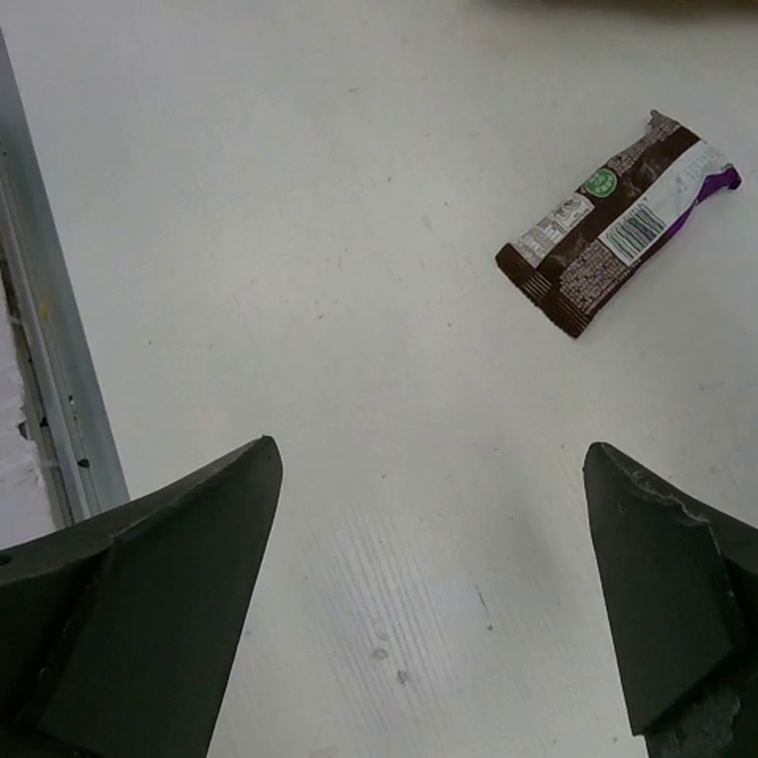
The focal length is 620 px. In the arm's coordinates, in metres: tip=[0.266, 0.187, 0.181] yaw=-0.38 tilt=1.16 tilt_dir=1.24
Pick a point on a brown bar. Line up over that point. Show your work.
Brown bar: at (615, 220)
Where the gripper would land: (480, 510)
Gap right in the picture: about 0.072 m
Gap up in the picture: about 0.143 m
Picture right, in the arm's axes = (cos(yaw), sin(yaw)) = (cos(-0.38), sin(-0.38)) = (0.929, -0.371)
Picture up, in the arm's axes = (-sin(yaw), cos(yaw)) = (0.371, 0.929)
Move = gap right * picture right + gap up * picture up = 0.072 * (0.929, -0.371) + 0.143 * (0.371, 0.929) = (0.120, 0.106) m
Goal = tip + move = (0.266, 0.187) + (0.120, 0.106) = (0.386, 0.293) m
Length of the move = sqrt(0.120^2 + 0.106^2) = 0.160 m
Already lined up (within 0.02 m)? 0.160 >= 0.02, so no
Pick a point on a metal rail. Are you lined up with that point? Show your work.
Metal rail: at (52, 315)
Where the gripper would land: (480, 510)
Gap right in the picture: about -0.265 m
Gap up in the picture: about 0.120 m
Picture right, in the arm's axes = (cos(yaw), sin(yaw)) = (cos(-0.38), sin(-0.38)) = (0.929, -0.371)
Picture up, in the arm's axes = (-sin(yaw), cos(yaw)) = (0.371, 0.929)
Move = gap right * picture right + gap up * picture up = -0.265 * (0.929, -0.371) + 0.120 * (0.371, 0.929) = (-0.202, 0.210) m
Goal = tip + move = (0.266, 0.187) + (-0.202, 0.210) = (0.064, 0.397) m
Length of the move = sqrt((-0.202)^2 + 0.210^2) = 0.291 m
Lined up (within 0.02 m)? 0.291 >= 0.02, so no
